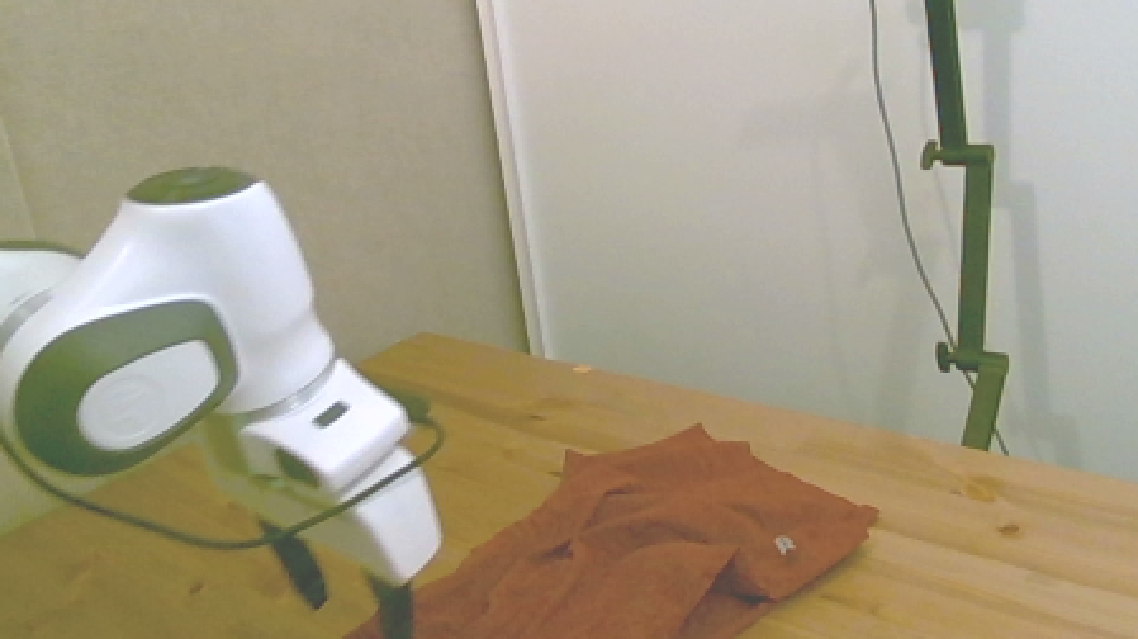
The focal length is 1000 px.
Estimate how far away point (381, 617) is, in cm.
65.7
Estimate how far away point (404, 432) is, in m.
0.597
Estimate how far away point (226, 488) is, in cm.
69.5
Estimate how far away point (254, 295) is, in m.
0.553
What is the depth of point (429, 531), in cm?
60.5
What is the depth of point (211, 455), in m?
0.685
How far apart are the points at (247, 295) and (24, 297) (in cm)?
11.6
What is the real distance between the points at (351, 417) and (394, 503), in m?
0.056
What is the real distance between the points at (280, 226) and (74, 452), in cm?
15.5
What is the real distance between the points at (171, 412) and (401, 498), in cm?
14.4
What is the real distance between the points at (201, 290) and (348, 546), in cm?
19.4
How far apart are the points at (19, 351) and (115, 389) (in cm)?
5.4
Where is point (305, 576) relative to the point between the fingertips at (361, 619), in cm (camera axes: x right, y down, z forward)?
-4.1, -2.8, 0.6
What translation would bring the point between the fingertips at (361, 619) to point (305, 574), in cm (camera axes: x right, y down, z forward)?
-4.1, -3.0, 0.6
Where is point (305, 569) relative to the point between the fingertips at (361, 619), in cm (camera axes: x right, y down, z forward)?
-4.1, -3.4, 0.5
